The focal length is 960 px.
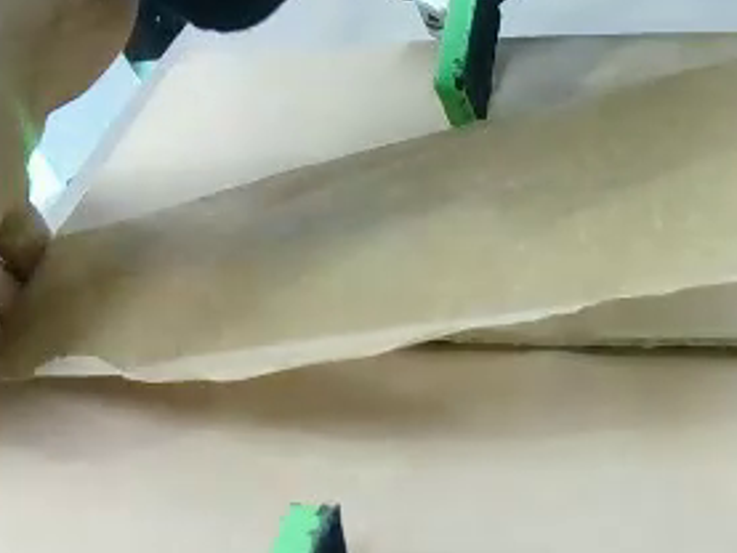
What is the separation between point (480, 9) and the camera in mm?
241

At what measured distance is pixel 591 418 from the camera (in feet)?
0.582

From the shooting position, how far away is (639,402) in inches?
6.98

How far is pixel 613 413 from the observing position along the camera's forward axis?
0.177 metres

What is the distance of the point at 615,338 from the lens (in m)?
0.189
